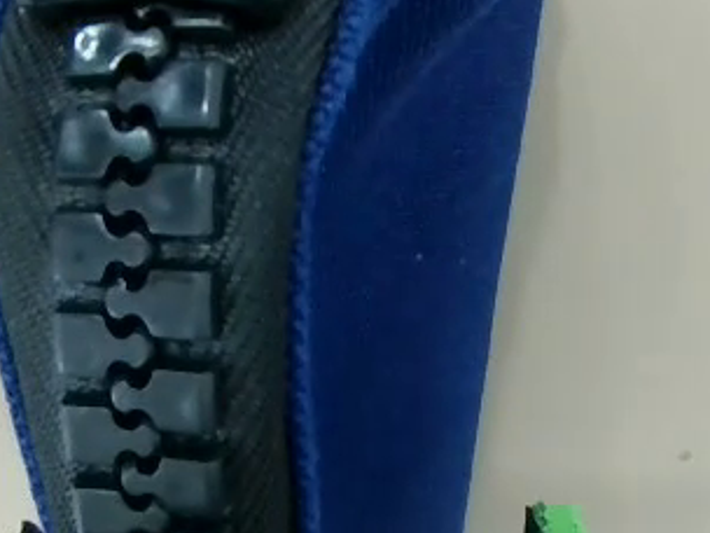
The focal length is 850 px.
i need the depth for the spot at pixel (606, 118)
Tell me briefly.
The spot at pixel (606, 118) is at a depth of 16.0 centimetres.
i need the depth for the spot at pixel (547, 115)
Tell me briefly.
The spot at pixel (547, 115) is at a depth of 16.1 centimetres.
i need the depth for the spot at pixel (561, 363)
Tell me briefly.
The spot at pixel (561, 363) is at a depth of 18.2 centimetres.
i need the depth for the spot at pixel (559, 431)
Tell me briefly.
The spot at pixel (559, 431) is at a depth of 18.7 centimetres.
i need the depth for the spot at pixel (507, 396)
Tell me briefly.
The spot at pixel (507, 396) is at a depth of 18.7 centimetres.
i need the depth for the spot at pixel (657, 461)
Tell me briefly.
The spot at pixel (657, 461) is at a depth of 18.5 centimetres.
